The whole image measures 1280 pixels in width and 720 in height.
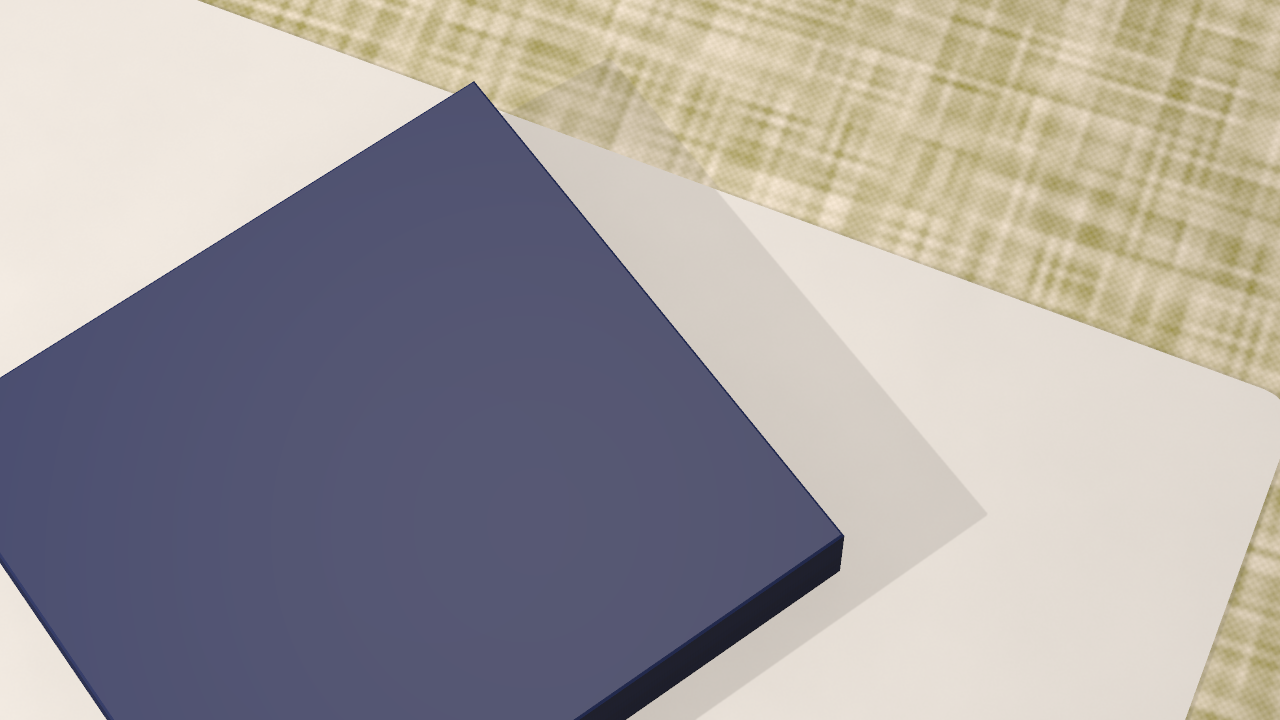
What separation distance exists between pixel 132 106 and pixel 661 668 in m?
0.281

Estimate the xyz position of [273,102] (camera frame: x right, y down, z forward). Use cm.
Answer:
(-12.6, -8.9, 104.1)

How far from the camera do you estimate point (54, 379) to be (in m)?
0.963

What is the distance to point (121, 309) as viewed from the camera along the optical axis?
973mm

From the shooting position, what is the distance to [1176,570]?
964mm

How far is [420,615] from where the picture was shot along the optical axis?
36.50 inches

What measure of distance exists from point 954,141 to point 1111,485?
135 millimetres

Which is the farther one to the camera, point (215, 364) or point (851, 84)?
point (851, 84)

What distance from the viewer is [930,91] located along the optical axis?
1.040 metres

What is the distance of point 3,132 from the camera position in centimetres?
103.8

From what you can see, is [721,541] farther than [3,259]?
No

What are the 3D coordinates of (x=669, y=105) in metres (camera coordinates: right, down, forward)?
(0.010, -0.087, 1.040)

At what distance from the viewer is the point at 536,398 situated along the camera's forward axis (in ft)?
3.142

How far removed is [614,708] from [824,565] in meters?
0.081

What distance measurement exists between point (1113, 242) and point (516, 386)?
211mm

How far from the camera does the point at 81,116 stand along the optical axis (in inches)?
40.94

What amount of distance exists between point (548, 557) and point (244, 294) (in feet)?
0.442

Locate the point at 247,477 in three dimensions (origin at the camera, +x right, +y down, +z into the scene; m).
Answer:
(-0.123, 0.037, 0.947)

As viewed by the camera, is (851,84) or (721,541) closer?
(721,541)

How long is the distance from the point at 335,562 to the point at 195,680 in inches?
2.20

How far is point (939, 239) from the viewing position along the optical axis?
1016 millimetres
